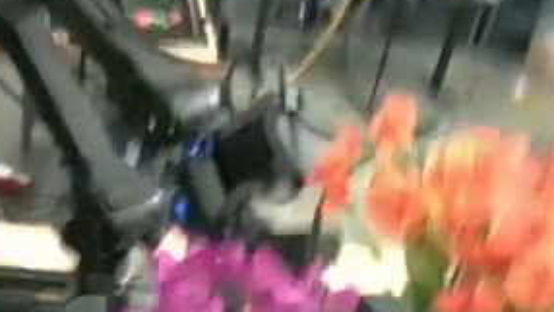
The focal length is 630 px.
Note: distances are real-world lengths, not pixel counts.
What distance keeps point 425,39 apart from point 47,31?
460.2 cm

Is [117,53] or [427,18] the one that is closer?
[117,53]

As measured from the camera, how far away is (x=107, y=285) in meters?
0.632

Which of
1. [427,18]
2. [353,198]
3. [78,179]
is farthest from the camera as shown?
[427,18]

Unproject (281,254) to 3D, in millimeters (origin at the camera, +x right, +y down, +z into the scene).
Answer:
(2, 75, 477)

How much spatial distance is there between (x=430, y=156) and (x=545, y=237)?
8.6 centimetres

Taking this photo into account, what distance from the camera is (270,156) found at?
0.463 metres

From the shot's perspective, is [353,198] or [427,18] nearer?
[353,198]

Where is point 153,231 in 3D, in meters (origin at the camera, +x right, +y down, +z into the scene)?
(-0.122, 0.074, 0.610)

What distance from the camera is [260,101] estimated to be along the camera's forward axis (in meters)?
0.482

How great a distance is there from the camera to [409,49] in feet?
16.294

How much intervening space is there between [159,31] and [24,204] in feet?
2.380

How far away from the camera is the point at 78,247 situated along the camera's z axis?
618 mm

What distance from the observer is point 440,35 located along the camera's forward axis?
16.271 ft

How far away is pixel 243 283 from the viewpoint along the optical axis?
22.1cm

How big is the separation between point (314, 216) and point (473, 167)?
0.120 m

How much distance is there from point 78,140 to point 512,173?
1.237ft

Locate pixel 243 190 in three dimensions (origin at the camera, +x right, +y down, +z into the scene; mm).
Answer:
(-27, 27, 481)

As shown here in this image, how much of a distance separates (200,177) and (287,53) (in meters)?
4.115

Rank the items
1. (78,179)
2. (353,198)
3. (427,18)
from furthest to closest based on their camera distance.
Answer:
1. (427,18)
2. (78,179)
3. (353,198)

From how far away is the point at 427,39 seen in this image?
16.271 ft

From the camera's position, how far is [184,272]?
0.698 ft
